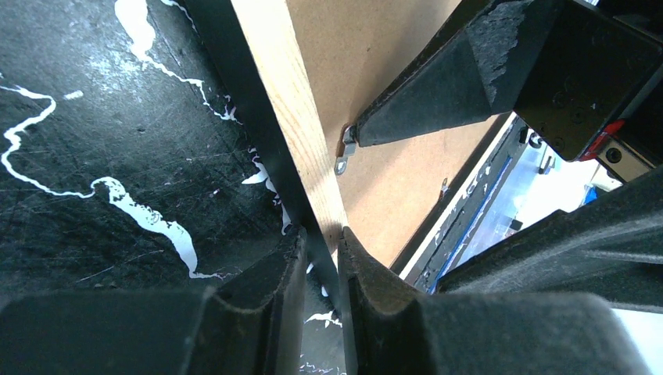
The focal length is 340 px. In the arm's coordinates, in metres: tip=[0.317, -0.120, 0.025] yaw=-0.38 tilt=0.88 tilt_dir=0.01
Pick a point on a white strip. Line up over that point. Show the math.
White strip: pixel (461, 191)
Spot straight below the gripper: (319, 230)
Error right in the picture ≈ 0.174 m
Error up in the picture ≈ -0.063 m (measured in the arm's xy plane; from this camera angle, the point appears above the landing spot)
Picture right, in the arm's axes = (cos(yaw), sin(yaw)) = (cos(-0.38), sin(-0.38)) = (0.929, -0.371)
Picture up, in the arm's axes = (-sin(yaw), cos(yaw)) = (0.371, 0.929)
Move = error right * picture right + error up * picture up = 0.174 * (0.929, -0.371) + (-0.063) * (0.371, 0.929) = (0.138, -0.123) m
New position = tip + move = (0.317, -0.120) + (0.138, -0.123) = (0.455, -0.243) m
Length of the move = sqrt(0.138^2 + (-0.123)^2) = 0.185 m
Already lined up (within 0.02 m)? 0.185 >= 0.02, so no
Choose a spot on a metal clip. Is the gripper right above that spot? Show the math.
Metal clip: pixel (349, 141)
Spot straight below the gripper: (319, 230)
Error right in the picture ≈ 0.020 m
Error up in the picture ≈ 0.035 m
Picture right, in the arm's axes = (cos(yaw), sin(yaw)) = (cos(-0.38), sin(-0.38)) = (0.929, -0.371)
Picture up, in the arm's axes = (-sin(yaw), cos(yaw)) = (0.371, 0.929)
Move = error right * picture right + error up * picture up = 0.020 * (0.929, -0.371) + 0.035 * (0.371, 0.929) = (0.032, 0.025) m
New position = tip + move = (0.317, -0.120) + (0.032, 0.025) = (0.349, -0.095) m
Length of the move = sqrt(0.032^2 + 0.025^2) = 0.041 m
Lined up (within 0.02 m)? 0.041 >= 0.02, so no
